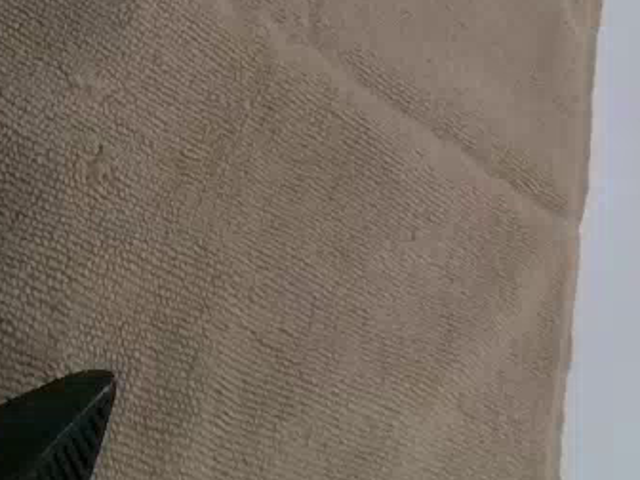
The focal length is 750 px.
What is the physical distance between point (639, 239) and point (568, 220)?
0.065 m

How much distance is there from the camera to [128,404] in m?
0.202

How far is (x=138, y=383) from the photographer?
204 mm

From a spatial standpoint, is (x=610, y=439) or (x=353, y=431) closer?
(x=353, y=431)

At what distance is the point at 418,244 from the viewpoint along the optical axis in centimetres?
27.0

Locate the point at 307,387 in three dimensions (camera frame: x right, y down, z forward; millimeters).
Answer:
(-3, 44, 232)

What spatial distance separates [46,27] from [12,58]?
1.4cm

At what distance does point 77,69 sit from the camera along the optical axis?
212 mm

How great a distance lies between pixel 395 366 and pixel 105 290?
0.319 ft

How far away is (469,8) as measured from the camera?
0.321 metres

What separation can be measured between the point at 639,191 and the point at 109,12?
28.0 centimetres

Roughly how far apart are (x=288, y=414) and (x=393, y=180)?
0.298 ft

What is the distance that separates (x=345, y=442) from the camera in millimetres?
235

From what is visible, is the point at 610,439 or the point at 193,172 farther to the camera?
the point at 610,439

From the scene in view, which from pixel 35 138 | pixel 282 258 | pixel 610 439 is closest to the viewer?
pixel 35 138

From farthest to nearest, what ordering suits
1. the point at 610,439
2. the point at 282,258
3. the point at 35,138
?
the point at 610,439 > the point at 282,258 > the point at 35,138

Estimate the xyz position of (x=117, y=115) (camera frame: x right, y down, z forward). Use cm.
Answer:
(-5.6, -3.5, 21.5)

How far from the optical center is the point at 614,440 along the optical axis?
316 millimetres

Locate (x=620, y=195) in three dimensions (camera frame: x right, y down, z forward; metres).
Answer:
(0.151, -0.022, 0.364)

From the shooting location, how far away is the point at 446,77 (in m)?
0.301

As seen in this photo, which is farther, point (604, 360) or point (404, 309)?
point (604, 360)

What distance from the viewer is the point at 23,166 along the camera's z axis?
19.8 cm

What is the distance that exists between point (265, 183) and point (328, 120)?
0.036 metres
